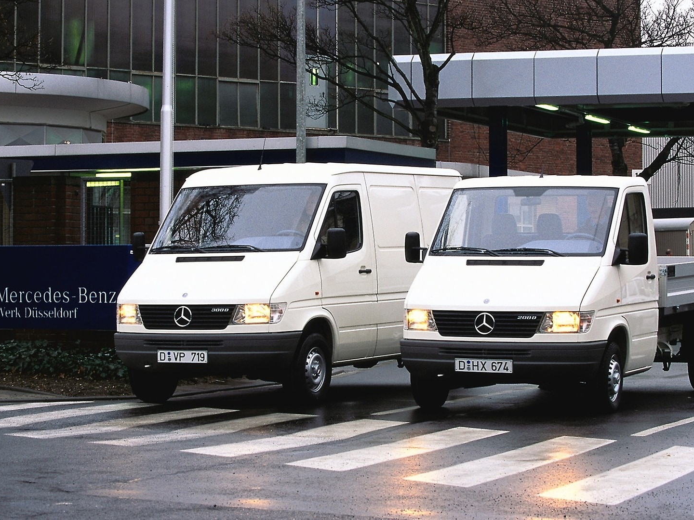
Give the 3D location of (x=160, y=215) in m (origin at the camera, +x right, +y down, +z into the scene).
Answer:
(-2.67, -0.63, 18.88)

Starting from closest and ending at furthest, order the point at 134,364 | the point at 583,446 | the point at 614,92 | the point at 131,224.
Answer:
the point at 583,446 → the point at 134,364 → the point at 131,224 → the point at 614,92

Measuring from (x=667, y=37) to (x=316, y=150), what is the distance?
1922 centimetres

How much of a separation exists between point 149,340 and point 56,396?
2197mm

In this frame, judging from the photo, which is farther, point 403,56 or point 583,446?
point 403,56

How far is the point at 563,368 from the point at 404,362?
146 centimetres

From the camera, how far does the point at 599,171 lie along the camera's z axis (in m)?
58.5

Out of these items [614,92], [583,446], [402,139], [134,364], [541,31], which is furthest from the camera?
[402,139]

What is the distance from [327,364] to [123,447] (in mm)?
3591

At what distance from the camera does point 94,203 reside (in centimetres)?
1975

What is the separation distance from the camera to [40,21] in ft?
145

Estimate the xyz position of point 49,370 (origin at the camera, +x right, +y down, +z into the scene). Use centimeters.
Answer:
(-359, 133, 1584)

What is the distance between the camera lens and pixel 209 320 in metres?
12.5

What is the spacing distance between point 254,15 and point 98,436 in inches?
1479

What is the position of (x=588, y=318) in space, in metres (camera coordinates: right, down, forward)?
(2.13, 0.52, 11.60)

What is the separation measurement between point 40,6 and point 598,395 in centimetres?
3600

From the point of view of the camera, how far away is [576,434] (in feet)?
35.3

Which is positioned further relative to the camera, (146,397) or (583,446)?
(146,397)

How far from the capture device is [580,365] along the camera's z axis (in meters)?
11.5

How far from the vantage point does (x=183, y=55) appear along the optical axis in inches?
1891

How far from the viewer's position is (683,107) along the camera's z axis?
92.0ft

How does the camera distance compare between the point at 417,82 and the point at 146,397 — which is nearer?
the point at 146,397

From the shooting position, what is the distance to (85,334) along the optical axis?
1610 centimetres
